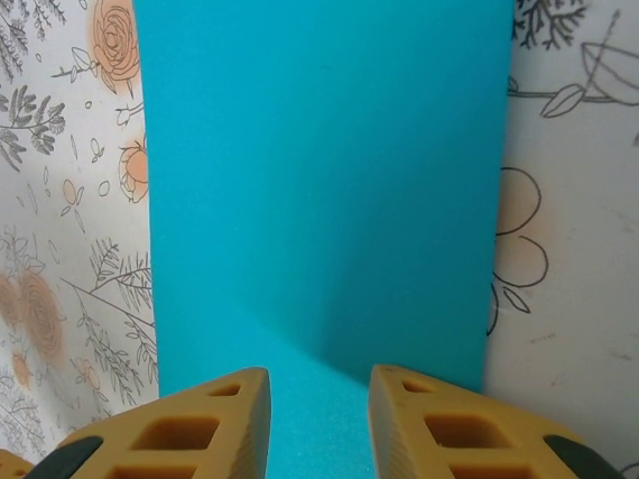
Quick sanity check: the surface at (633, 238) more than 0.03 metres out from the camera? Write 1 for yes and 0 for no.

1

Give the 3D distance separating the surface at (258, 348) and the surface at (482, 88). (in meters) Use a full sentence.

The surface at (258, 348) and the surface at (482, 88) sit about 0.080 metres from each other.

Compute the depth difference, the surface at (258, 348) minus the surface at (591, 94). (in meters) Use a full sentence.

With the surface at (591, 94) set to zero depth, the surface at (258, 348) sits at 0.052 metres.

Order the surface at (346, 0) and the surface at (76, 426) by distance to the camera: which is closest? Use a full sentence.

In the depth comparison of the surface at (346, 0) and the surface at (76, 426), the closer one is the surface at (346, 0).

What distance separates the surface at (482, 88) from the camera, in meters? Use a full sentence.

The camera sees the surface at (482, 88) at a depth of 0.069 metres.

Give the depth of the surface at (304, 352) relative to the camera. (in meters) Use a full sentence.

As far as I can tell, the surface at (304, 352) is 0.105 metres from the camera.

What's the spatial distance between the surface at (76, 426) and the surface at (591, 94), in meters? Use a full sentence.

Between the surface at (76, 426) and the surface at (591, 94), the distance is 0.235 metres.

